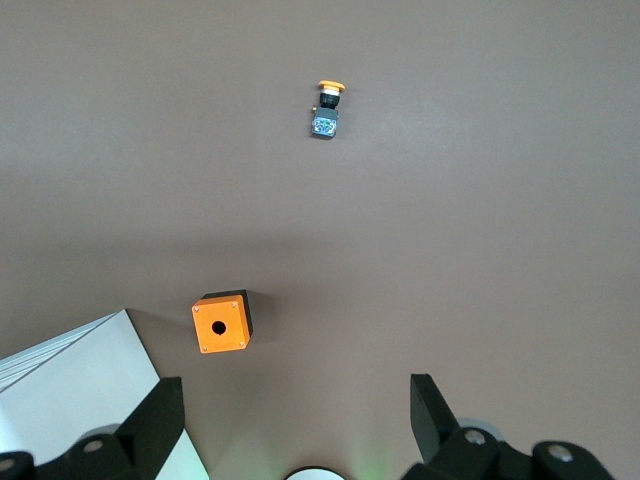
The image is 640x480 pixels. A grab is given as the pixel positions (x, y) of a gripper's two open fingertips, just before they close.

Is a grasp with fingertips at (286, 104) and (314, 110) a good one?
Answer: No

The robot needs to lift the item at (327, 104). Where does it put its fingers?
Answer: [[310, 107], [344, 113]]

